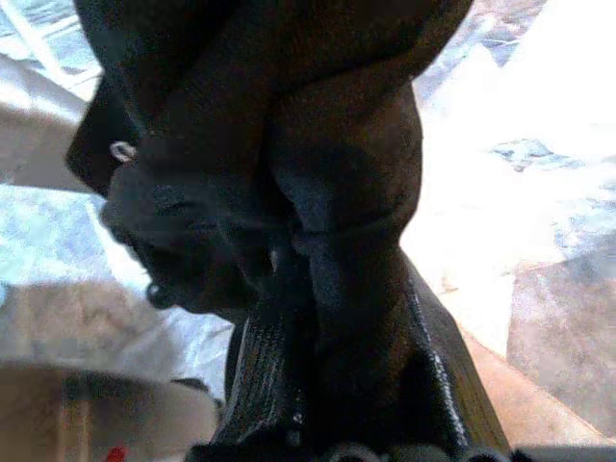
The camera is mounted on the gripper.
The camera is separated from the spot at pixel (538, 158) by 895 millimetres.
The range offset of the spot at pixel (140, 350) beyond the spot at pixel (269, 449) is 684 millimetres.
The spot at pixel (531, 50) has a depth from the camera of 789 millimetres.
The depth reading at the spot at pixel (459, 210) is 844 millimetres.
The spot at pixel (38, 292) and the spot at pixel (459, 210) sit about 936 millimetres from each other.
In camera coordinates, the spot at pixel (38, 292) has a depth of 852 millimetres.
